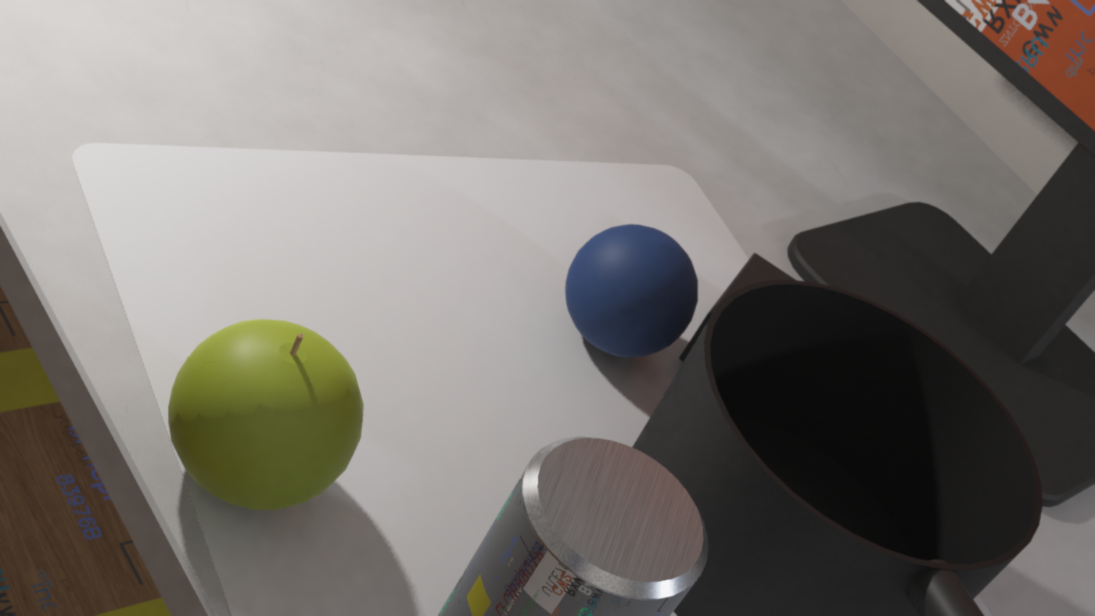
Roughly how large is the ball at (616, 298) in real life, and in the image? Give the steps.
Physical span ≈ 6.6 cm
Edges: (573, 320), (691, 261)
Span in pixels = √((691 − 573)² + (320 − 261)²) = 132 px
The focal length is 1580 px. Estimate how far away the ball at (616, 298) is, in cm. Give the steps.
Distance = focal length × physical span / span in pixels = 1580 × 6.6 / 132 = 79.0 cm
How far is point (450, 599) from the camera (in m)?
0.615
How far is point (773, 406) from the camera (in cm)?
81.2
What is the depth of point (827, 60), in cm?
117.0
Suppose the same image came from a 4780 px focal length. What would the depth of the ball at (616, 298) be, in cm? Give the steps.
Distance = focal length × physical span / span in pixels = 4780 × 6.6 / 132 = 239.0 cm
